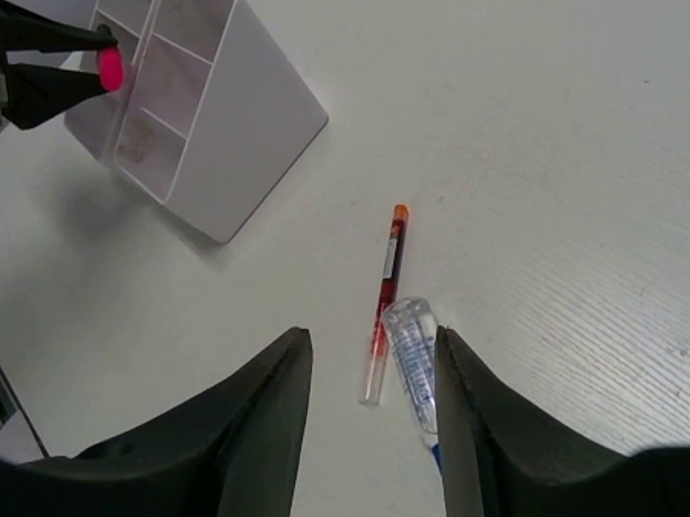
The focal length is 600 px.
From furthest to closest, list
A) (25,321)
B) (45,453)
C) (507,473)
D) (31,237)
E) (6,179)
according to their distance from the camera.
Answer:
1. (6,179)
2. (31,237)
3. (25,321)
4. (45,453)
5. (507,473)

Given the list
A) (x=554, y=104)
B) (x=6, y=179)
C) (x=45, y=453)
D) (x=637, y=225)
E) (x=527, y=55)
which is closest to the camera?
(x=637, y=225)

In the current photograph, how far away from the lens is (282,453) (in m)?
0.114

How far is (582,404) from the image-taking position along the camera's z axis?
31.9 centimetres

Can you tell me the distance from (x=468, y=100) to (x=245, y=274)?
0.721 feet

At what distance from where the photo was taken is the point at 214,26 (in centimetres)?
49.9

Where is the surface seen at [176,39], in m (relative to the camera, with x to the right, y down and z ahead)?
(-0.133, -0.175, 0.494)

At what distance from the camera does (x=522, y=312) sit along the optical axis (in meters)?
0.359

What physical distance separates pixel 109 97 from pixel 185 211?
169 mm

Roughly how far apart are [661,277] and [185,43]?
0.399 m

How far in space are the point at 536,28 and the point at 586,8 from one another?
39mm

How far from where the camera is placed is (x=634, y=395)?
0.309m

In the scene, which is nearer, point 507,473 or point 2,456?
point 507,473

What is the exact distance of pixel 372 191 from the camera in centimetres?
45.7

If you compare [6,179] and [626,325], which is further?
[6,179]

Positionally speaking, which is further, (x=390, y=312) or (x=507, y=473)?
(x=390, y=312)

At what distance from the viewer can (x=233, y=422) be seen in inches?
3.46

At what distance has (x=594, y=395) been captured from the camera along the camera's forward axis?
0.318 metres

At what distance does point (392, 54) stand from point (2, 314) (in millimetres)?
448

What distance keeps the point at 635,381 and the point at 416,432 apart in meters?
0.130

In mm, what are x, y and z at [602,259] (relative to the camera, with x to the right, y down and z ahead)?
(156, 0, 350)

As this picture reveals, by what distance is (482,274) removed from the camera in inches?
15.10

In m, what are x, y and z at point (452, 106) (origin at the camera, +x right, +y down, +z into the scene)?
(0.083, -0.117, 0.458)
